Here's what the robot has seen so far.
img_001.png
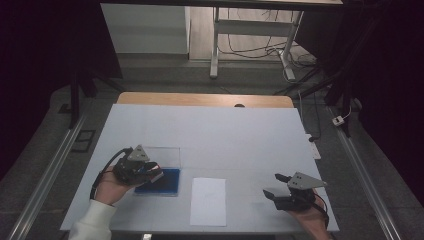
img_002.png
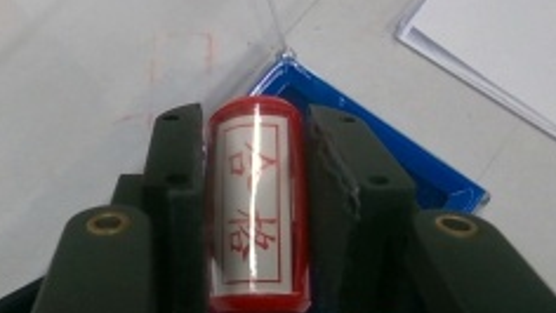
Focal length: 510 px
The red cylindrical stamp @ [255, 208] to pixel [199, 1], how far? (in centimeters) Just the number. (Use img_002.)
14
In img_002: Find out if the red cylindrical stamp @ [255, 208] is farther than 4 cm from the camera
Yes.
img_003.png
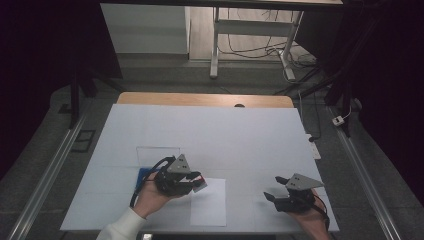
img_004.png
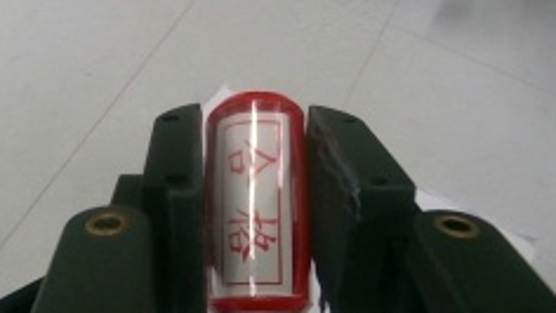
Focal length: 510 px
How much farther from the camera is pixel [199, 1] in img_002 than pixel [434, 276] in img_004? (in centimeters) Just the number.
14
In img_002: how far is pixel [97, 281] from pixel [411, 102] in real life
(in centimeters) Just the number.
16
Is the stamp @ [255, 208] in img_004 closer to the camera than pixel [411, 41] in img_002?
Yes.
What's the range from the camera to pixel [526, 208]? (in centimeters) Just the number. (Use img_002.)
19
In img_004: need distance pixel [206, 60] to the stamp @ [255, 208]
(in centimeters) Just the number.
16
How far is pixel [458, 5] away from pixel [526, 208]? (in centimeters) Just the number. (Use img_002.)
8
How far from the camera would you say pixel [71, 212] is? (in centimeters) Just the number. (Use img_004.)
19
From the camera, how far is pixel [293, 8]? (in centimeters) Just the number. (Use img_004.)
27
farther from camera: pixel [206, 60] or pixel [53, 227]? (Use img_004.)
pixel [206, 60]
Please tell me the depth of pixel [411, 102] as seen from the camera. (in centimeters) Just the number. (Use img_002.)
20
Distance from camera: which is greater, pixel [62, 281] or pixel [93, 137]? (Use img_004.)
pixel [93, 137]
